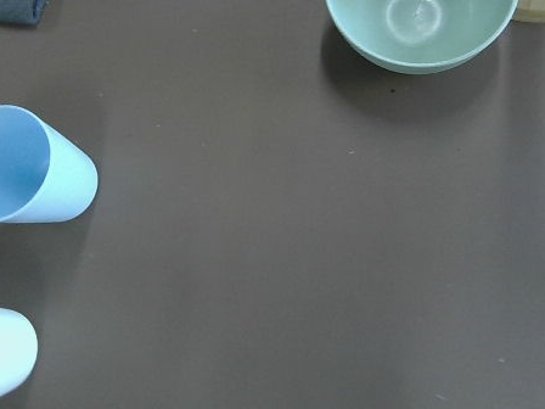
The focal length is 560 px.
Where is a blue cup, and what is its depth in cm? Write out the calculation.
Location: (10, 169)
Opposite edges: (18, 107), (18, 222)
Size in the image = 222 - 107 = 115 px
Actual size ~ 8.0 cm
Depth = focal length * actual size / size in the image = 560 * 8.0 / 115 = 39.0 cm
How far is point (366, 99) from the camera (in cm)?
43.9
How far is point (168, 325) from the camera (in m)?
0.40
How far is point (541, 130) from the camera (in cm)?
42.0
